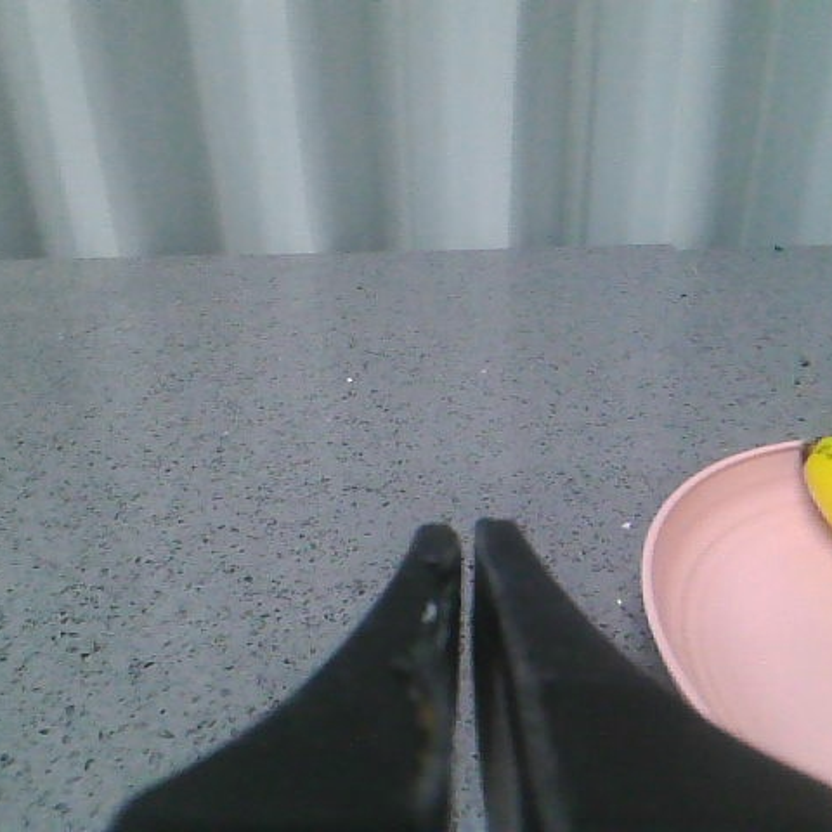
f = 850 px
<question>What's the left-right and up-down distance between where the gripper is pointing and the pink plate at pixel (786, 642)?
a. left 11.1 centimetres / down 11.2 centimetres b. left 11.1 centimetres / up 11.2 centimetres c. right 11.1 centimetres / up 11.2 centimetres d. right 11.1 centimetres / down 11.2 centimetres</question>
<answer>d</answer>
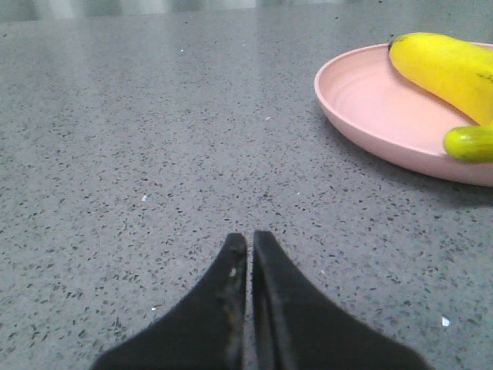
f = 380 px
<question>What's the left-right and up-down distance between where the gripper is pointing and the pink plate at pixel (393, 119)?
a. right 11.0 centimetres / up 0.9 centimetres b. left 11.0 centimetres / up 0.9 centimetres</question>
<answer>a</answer>
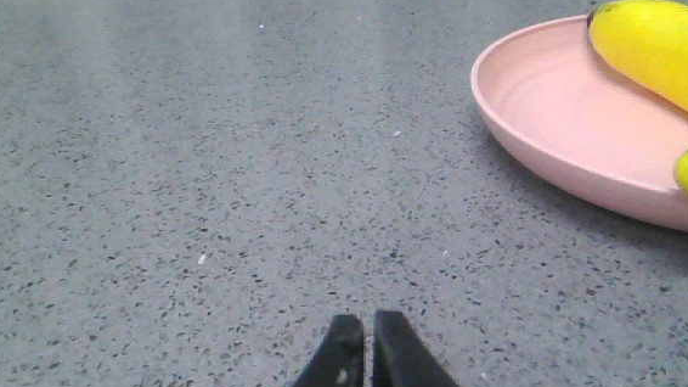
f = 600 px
<question>What's the left-right and up-down distance between where the gripper is pointing and the pink plate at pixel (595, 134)?
a. left 11.0 centimetres / up 0.9 centimetres b. right 11.0 centimetres / up 0.9 centimetres</question>
<answer>b</answer>
